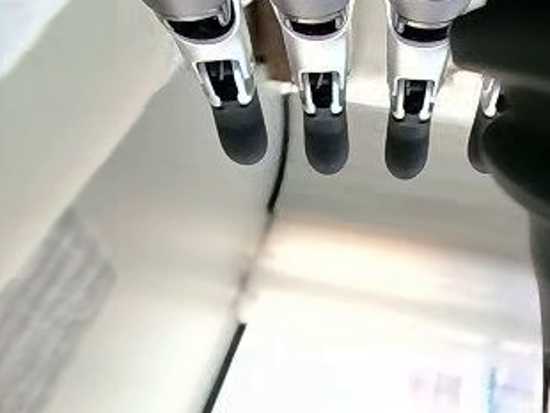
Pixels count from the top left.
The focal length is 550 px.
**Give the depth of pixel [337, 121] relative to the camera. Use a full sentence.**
The estimated depth of pixel [337, 121] from the camera is 16.0 centimetres.

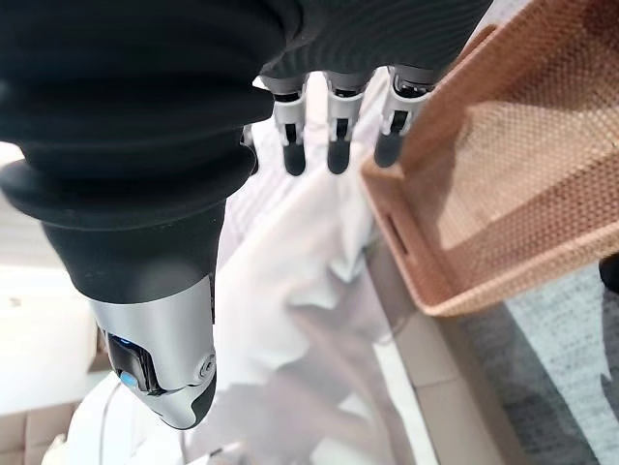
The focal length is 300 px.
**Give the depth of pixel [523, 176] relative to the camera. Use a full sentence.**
The estimated depth of pixel [523, 176] from the camera is 42.8 centimetres.

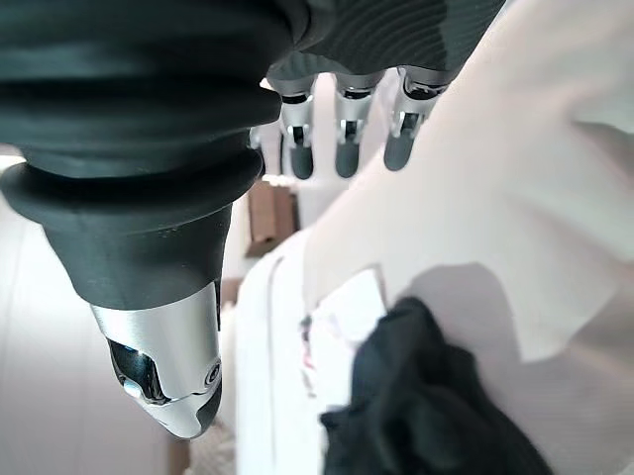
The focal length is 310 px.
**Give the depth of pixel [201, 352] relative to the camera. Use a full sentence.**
The estimated depth of pixel [201, 352] from the camera is 7.3 centimetres.

